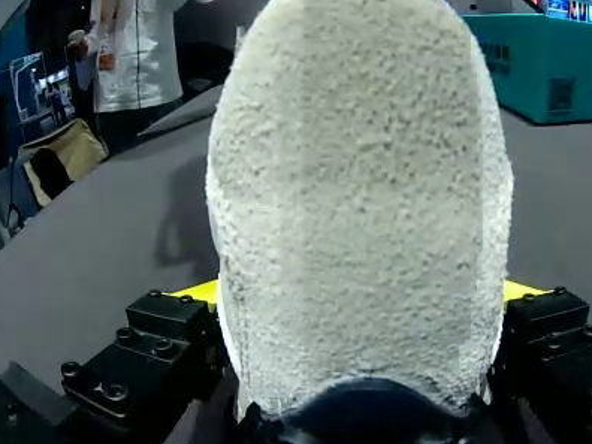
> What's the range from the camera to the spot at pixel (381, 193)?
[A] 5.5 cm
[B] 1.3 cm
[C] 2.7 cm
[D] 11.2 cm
[A]
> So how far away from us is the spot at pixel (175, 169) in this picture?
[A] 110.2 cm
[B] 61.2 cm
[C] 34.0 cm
[C]
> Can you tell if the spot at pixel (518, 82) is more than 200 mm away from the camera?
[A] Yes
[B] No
[A]
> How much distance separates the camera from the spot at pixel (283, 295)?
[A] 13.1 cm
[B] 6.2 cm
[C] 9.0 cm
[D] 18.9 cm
[B]
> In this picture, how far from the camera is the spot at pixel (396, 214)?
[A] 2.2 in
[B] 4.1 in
[A]
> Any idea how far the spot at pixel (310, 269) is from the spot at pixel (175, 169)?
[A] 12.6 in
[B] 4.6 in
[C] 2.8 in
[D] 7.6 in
[A]
